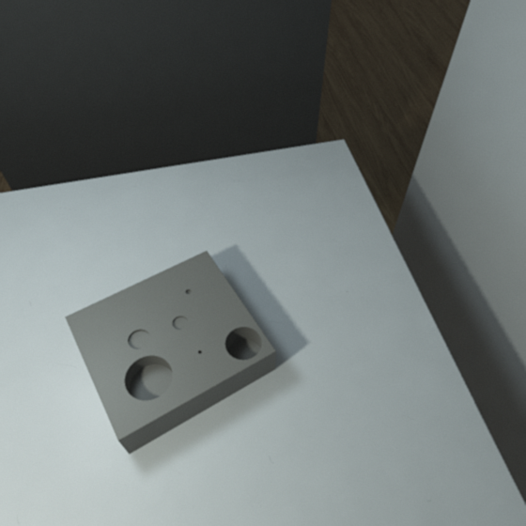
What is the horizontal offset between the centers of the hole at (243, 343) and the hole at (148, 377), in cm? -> Roughly 11.3cm
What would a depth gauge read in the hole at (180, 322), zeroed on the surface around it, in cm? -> Roughly 0.4cm
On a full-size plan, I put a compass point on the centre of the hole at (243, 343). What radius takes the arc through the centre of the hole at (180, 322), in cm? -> Roughly 8.1cm
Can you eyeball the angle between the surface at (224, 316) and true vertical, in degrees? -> Roughly 90 degrees
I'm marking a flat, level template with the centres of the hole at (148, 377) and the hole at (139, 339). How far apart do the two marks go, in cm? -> Roughly 5.1cm
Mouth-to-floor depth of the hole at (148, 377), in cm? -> Roughly 2.4cm
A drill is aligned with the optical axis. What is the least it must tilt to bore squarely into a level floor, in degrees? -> Roughly 36 degrees
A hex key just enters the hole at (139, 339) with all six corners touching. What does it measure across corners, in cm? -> Roughly 2.6cm
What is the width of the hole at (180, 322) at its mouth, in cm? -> Roughly 1.9cm
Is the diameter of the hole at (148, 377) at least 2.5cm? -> Yes
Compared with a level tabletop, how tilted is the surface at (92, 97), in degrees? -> Roughly 90 degrees
